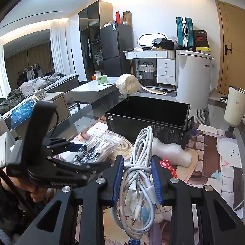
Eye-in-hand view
Prompt: Can you tell how far the spot at pixel (128, 48) is from the camera in feet?
Response: Close to 7.2 ft.

Prompt: Report the point-to-point distance between the spot at pixel (130, 55) and the spot at pixel (208, 151). I need it in feet.
Response: About 7.5 ft, straight-line.

Prompt: Give me the difference in range between the spot at pixel (178, 42) and the spot at pixel (208, 151), the first being farther. I need it in feet.
Response: I'd say 4.0 ft.

Prompt: What distance is the spot at pixel (162, 83) from the camera at in feet?
Response: 6.5 ft, roughly.

Prompt: The spot at pixel (178, 42) from the spot at pixel (162, 83), distance in feet?
Response: I'd say 2.8 ft.

